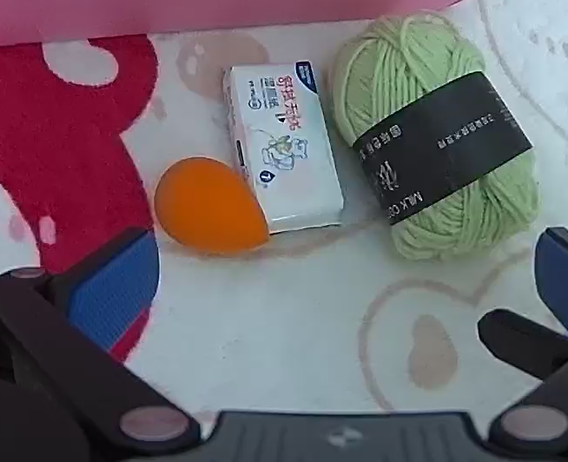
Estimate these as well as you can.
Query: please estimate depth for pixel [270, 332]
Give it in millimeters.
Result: 294 mm.
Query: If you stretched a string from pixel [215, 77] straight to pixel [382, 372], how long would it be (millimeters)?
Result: 166 mm.
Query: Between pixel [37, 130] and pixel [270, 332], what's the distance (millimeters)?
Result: 140 mm.
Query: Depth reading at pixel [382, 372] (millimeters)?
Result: 302 mm.
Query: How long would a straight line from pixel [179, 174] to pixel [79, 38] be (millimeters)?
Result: 92 mm.
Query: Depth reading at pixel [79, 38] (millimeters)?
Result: 299 mm.
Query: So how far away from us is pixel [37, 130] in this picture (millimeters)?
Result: 284 mm.
